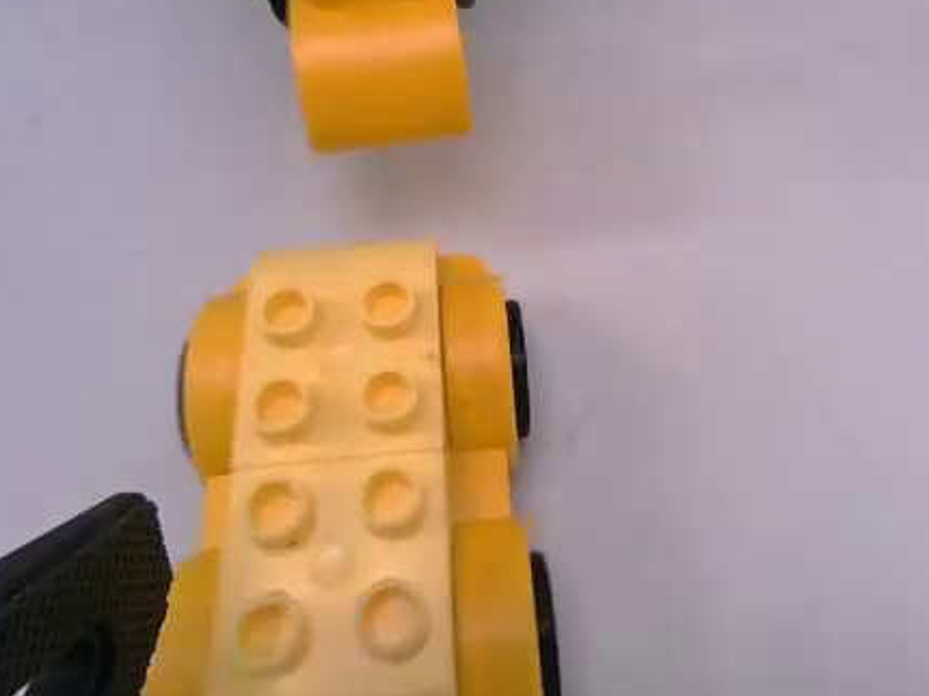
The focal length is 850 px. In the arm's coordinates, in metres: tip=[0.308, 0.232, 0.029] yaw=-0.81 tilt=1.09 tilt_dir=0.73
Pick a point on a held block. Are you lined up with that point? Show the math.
Held block: pixel (374, 44)
Where the gripper would land, going straight down: (558, 614)
Offset right in the image ≈ -0.036 m
Offset up in the image ≈ 0.095 m
Image right, in the arm's axes = (cos(yaw), sin(yaw)) = (cos(-0.81), sin(-0.81)) = (0.689, -0.724)
Image up, in the arm's axes = (-sin(yaw), cos(yaw)) = (0.724, 0.689)
Move = offset right · image right + offset up · image up = -0.036 · (0.689, -0.724) + 0.095 · (0.724, 0.689) = (0.044, 0.092) m
Target = tip + move = (0.308, 0.232) + (0.044, 0.092) = (0.352, 0.324) m
Distance to move = √(0.044² + 0.092²) = 0.102 m
Lined up (within 0.02 m)? 0.102 ≥ 0.02, so no
